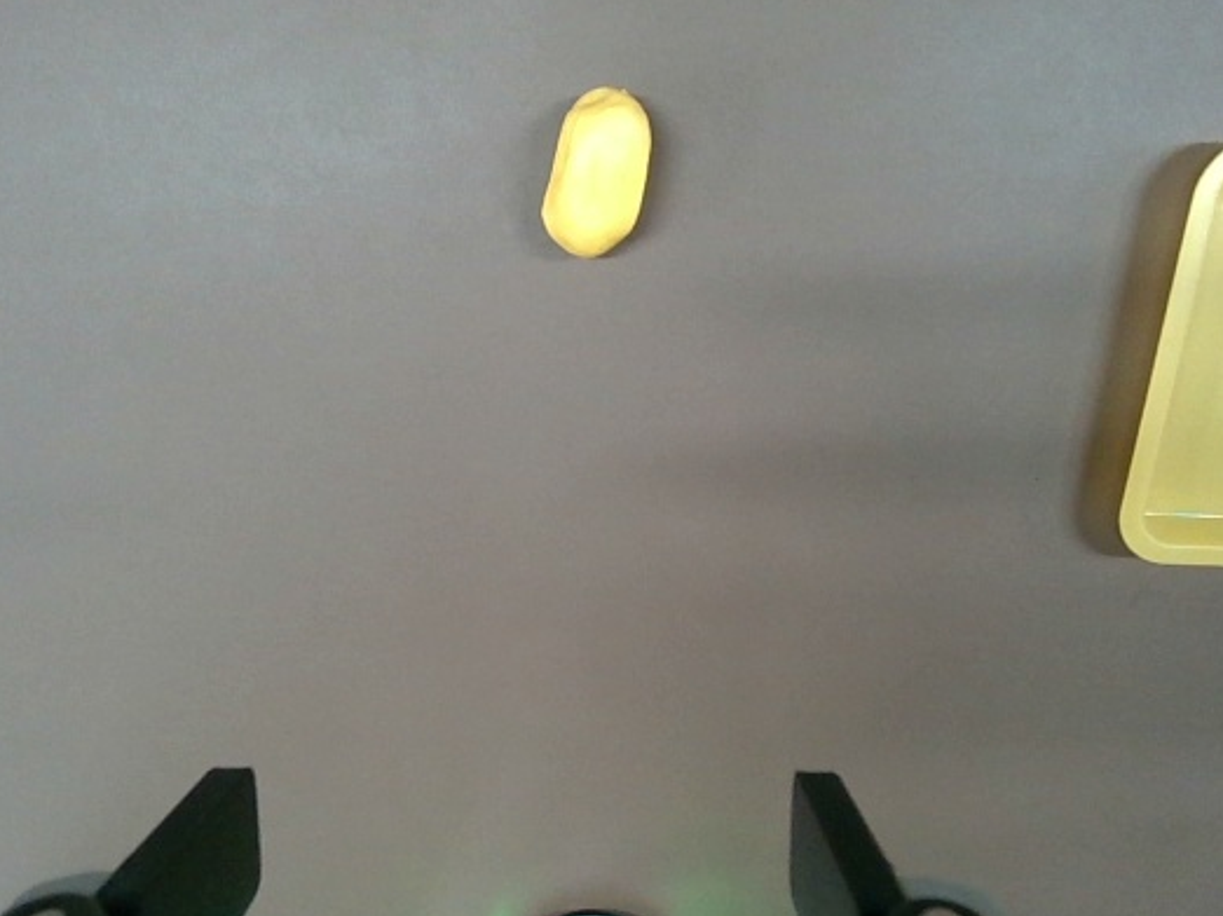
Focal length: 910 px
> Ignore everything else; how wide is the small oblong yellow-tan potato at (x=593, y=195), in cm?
Around 5.4 cm
